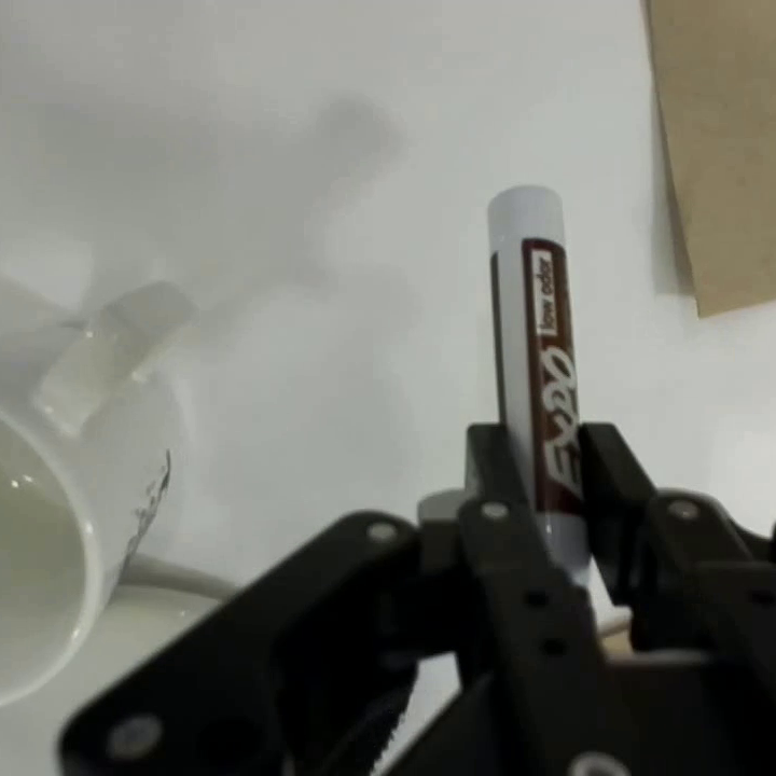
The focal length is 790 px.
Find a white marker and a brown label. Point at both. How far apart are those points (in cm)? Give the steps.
White marker: pixel (536, 368), depth ≈ 16.3 cm
Brown label: pixel (555, 418), depth ≈ 16.0 cm
Difference in the image plane ≈ 1.1 cm
Depth difference = 16.3 - 16.0 = 0.3 cm
Total distance = √(difference in the image plane² + depth difference²) = √(1.1² + 0.3²) = 1.1 cm
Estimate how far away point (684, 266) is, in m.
0.242
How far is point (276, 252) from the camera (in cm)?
25.2
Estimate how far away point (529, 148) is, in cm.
23.6
